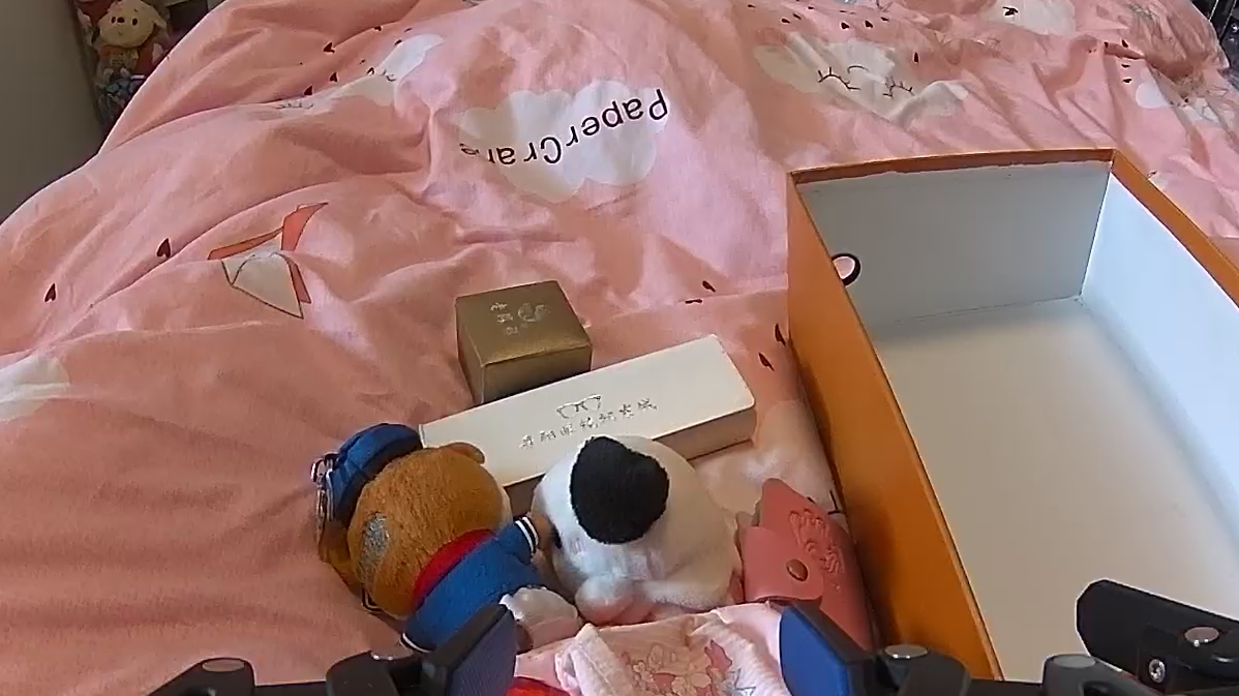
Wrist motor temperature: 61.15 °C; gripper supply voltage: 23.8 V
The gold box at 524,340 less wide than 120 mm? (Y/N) Y
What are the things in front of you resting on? They are resting on a pink bedcover with printed clouds and other patterns.
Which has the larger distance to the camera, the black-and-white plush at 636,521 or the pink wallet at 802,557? the pink wallet
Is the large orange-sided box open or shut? It is open, with its white inside showing.
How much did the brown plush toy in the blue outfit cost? I can't tell what it cost from a photo.
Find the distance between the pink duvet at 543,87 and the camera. 584 mm
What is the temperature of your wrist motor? 61.15 °C
